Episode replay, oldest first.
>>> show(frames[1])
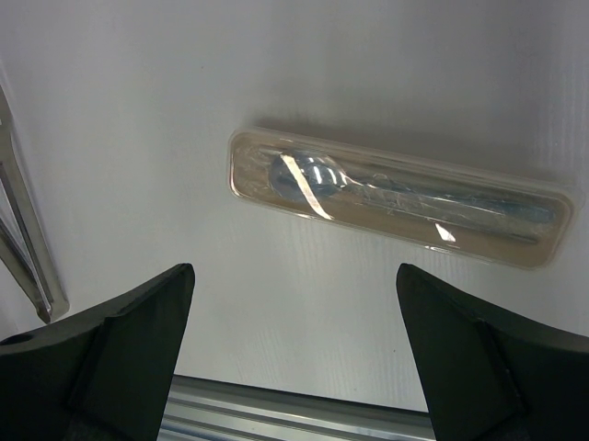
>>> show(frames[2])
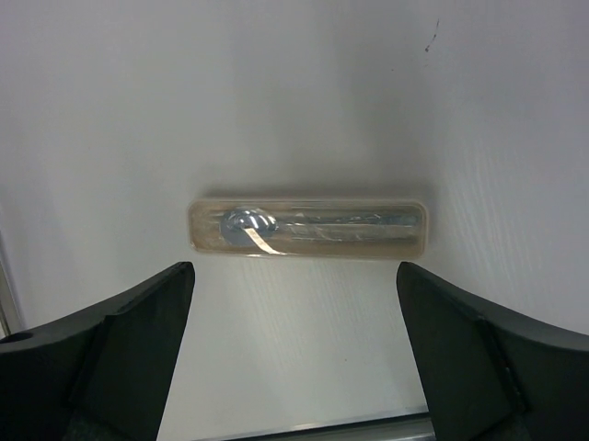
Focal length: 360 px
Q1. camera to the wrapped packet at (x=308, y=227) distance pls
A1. about 302 millimetres

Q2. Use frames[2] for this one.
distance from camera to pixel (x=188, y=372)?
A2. about 371 millimetres

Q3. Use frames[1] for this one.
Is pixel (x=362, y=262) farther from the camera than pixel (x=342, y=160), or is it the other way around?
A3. pixel (x=362, y=262)

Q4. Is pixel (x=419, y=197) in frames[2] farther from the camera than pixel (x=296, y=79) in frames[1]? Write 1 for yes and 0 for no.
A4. 1

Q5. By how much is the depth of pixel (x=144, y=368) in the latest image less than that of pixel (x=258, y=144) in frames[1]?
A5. 130 millimetres

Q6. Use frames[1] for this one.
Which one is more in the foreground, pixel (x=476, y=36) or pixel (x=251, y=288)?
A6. pixel (x=476, y=36)

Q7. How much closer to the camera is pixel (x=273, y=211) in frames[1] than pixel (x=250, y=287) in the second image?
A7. 70 millimetres

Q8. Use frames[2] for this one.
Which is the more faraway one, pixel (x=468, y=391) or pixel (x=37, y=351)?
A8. pixel (x=468, y=391)

